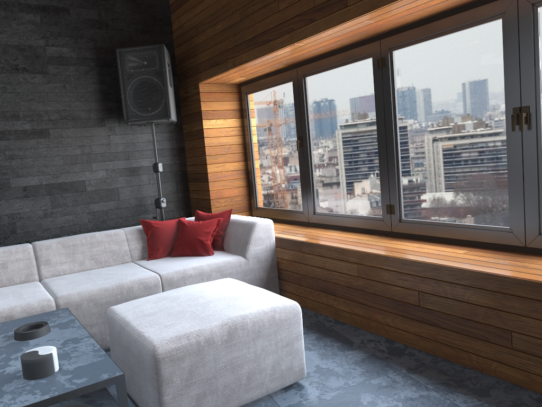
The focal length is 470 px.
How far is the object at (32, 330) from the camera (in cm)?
227.9
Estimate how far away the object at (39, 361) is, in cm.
183.0
